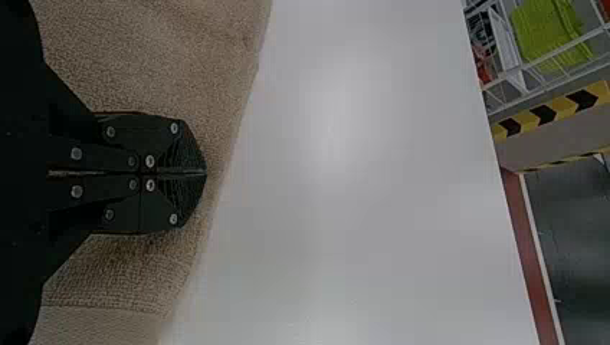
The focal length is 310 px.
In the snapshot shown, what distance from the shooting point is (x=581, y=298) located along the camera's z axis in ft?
8.920

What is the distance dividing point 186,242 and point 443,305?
0.860 ft

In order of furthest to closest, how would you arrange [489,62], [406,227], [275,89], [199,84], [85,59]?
[489,62] → [406,227] → [275,89] → [199,84] → [85,59]

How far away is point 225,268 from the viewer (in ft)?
0.656

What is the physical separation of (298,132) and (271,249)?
103mm

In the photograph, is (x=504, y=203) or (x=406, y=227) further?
(x=504, y=203)

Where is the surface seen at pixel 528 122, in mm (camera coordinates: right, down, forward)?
(1397, -309, 1976)

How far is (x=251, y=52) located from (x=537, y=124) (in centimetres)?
226.5

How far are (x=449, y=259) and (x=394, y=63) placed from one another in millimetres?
249

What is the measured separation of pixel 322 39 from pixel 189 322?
289 millimetres

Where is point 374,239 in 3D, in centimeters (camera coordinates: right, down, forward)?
(5.9, 6.2, 28.5)

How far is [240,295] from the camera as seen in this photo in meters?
0.200

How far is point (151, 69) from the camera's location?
210 millimetres

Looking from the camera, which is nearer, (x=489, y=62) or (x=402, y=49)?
(x=402, y=49)

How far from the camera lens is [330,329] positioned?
0.229 m

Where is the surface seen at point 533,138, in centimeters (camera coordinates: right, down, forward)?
(152.4, -22.2, 211.3)

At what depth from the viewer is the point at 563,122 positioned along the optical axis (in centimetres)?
193.4

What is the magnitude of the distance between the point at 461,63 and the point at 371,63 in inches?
10.13

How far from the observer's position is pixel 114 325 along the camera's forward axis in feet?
0.527

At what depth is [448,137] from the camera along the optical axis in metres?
0.429

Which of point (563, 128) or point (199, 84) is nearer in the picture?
point (199, 84)

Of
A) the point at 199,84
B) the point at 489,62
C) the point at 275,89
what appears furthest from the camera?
the point at 489,62

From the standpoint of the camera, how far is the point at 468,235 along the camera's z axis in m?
0.382
